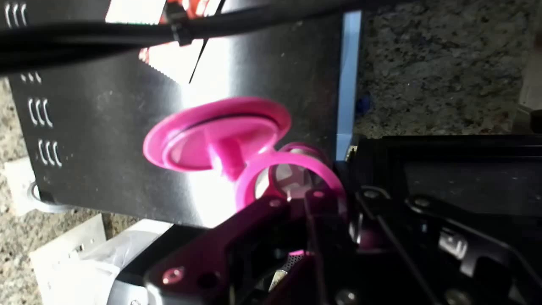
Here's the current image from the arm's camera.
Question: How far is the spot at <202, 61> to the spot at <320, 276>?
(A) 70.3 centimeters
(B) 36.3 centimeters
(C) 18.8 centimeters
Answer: C

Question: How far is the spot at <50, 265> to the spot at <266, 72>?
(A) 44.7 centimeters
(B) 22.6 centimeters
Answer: A

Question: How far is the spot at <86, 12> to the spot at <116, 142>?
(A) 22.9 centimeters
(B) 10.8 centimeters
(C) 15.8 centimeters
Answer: B

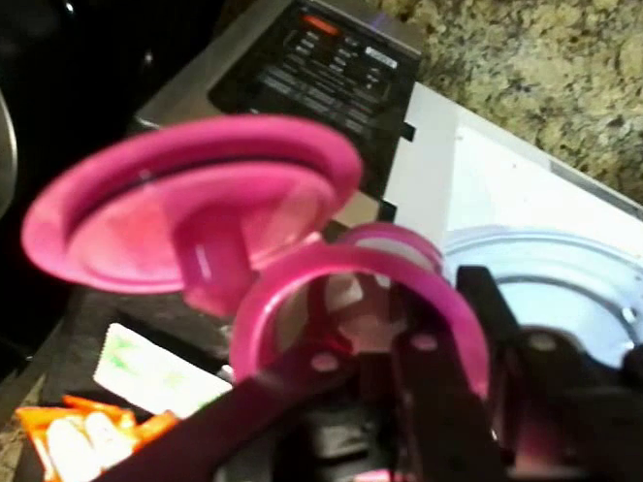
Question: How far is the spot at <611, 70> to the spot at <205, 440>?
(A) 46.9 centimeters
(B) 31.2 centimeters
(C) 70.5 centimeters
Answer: A

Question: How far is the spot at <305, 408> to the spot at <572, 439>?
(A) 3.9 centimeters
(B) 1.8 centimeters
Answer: A

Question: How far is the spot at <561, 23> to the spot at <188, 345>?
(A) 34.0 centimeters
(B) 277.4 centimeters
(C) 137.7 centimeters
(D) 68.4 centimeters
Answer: A

